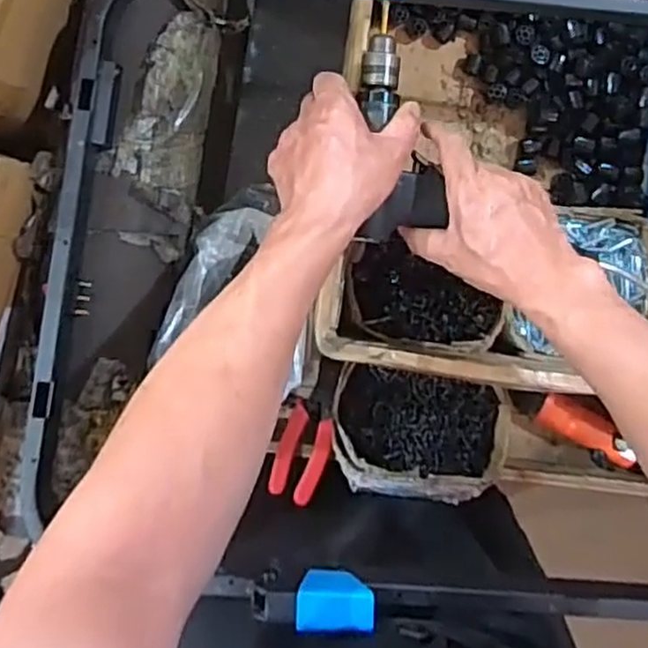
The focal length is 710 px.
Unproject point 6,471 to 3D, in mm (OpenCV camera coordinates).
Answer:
(-250, 104, 630)

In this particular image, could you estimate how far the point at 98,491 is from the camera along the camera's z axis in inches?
16.63

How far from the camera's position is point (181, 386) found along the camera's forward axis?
17.59 inches

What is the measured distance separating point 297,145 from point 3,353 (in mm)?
317

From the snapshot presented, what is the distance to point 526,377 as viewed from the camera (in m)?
0.62

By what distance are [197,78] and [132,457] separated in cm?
33.4

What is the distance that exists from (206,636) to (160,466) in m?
0.26

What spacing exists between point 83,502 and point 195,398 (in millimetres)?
76

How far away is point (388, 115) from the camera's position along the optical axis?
1.812ft

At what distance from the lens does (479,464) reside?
0.79m

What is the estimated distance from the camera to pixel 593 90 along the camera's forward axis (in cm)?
72.9

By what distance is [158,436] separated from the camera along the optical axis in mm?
432

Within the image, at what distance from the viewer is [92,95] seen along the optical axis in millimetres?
551

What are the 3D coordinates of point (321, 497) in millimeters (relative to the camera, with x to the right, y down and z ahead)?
(1, 167, 818)

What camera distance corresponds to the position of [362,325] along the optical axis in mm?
708

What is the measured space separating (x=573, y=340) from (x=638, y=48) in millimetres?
402

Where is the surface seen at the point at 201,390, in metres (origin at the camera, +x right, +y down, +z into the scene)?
(-0.071, 0.032, 0.447)
